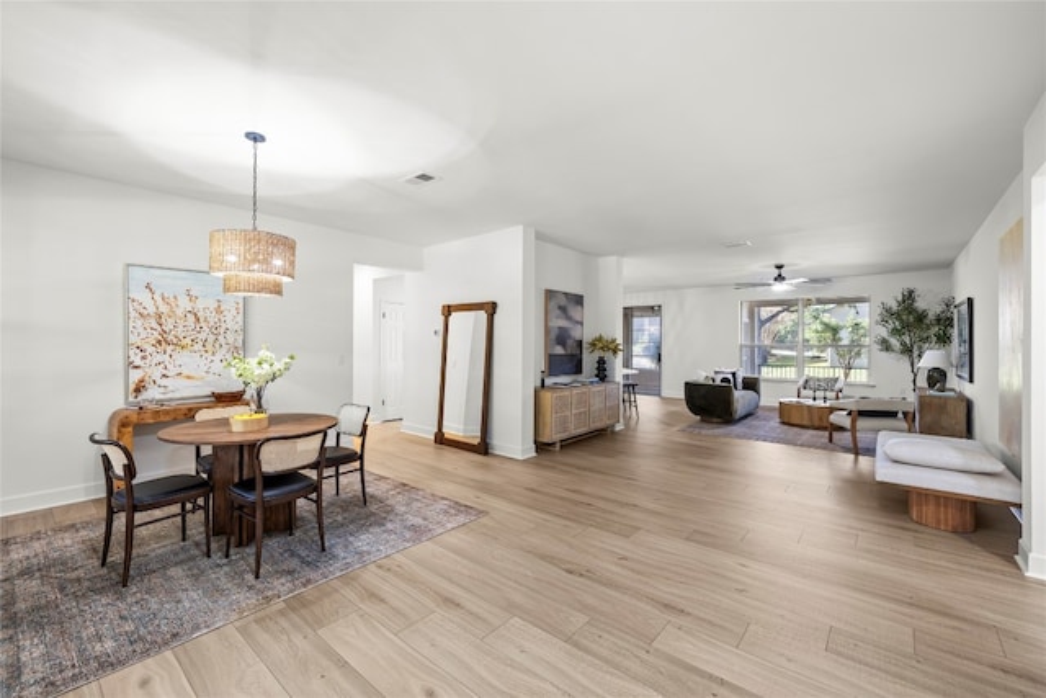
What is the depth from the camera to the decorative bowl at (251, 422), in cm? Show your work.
Edges: (229, 424), (268, 419)
Real size across the line of sight ≈ 27.3 cm
Apparent size = √((268 - 229)² + (424 - 419)²) = 39 px
Focal length ≈ 440 px
Depth = focal length · real size / apparent size = 440 · 27.3 / 39 = 308.0 cm
